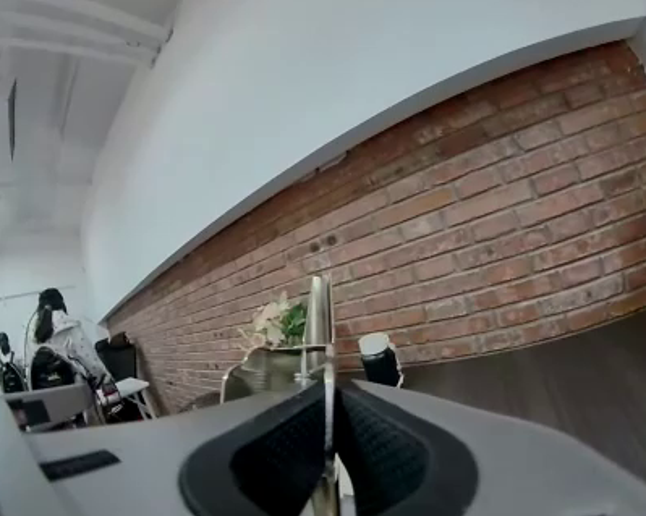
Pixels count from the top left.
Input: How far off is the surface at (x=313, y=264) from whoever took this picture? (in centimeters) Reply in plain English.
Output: The surface at (x=313, y=264) has a depth from the camera of 83.5 cm.
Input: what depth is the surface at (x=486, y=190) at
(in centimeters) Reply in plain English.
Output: Seen from the camera, the surface at (x=486, y=190) lies at a depth of 52.8 cm.
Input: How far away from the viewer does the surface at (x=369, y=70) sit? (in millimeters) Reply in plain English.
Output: The z-distance from the camera to the surface at (x=369, y=70) is 506 mm.
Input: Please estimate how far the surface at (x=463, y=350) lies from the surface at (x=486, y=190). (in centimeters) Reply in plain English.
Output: From the surface at (x=463, y=350) to the surface at (x=486, y=190) it is 43.5 cm.
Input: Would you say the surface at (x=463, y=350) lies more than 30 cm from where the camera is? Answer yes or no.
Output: yes
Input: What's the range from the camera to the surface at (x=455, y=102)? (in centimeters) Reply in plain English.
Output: In this image, the depth of the surface at (x=455, y=102) is roughly 53.2 cm.
